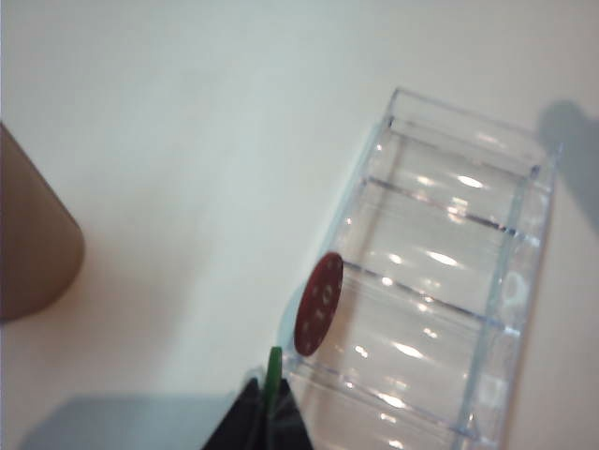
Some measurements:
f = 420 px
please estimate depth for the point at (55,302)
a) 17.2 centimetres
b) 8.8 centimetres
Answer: a)
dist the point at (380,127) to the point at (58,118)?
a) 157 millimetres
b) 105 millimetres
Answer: a)
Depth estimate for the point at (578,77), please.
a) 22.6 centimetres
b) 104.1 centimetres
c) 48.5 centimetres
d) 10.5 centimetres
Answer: a)
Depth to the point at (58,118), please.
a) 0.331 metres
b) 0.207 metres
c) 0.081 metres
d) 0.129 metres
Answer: b)
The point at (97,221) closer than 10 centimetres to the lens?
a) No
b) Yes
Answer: a)
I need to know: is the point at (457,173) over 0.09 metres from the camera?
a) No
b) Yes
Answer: b)
